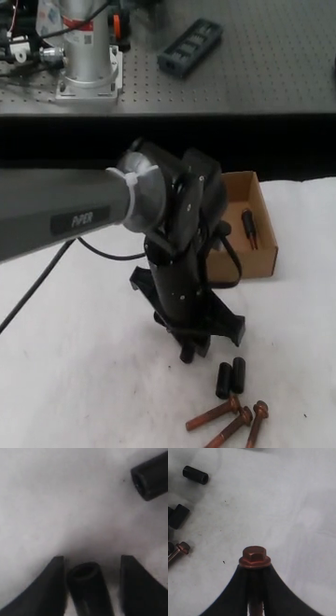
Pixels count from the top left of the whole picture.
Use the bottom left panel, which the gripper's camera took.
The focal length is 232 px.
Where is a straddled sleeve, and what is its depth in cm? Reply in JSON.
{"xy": [90, 597], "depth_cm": 10.4}
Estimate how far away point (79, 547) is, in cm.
11.7
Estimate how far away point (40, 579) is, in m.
0.091
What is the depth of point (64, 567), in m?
0.106
